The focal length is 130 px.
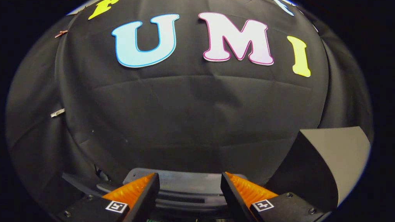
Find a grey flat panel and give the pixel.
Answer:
[343, 156]

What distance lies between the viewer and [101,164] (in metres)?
0.661

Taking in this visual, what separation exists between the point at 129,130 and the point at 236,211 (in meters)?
0.665

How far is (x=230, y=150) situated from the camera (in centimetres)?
66.5

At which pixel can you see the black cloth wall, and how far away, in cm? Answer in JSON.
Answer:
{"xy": [188, 117], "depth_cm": 59.7}

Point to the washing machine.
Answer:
(188, 193)

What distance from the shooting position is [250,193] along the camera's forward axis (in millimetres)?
85

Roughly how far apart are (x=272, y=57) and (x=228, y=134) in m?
0.523

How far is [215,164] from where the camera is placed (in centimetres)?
70.1

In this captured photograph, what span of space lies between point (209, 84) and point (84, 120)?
0.765 metres

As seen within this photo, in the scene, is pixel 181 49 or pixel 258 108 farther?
pixel 258 108

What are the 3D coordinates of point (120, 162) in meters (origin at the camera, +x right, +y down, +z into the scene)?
(-0.516, 0.380, 0.677)

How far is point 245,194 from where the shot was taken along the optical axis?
8.6 centimetres

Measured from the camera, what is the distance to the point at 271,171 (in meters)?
0.774

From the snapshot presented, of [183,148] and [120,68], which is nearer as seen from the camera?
[120,68]

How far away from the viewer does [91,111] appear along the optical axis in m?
0.546

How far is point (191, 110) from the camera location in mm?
586

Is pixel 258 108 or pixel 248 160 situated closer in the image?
pixel 258 108

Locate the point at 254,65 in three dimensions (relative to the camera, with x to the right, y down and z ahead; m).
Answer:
(0.266, -0.253, 0.525)

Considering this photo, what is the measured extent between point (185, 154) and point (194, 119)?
24.8cm
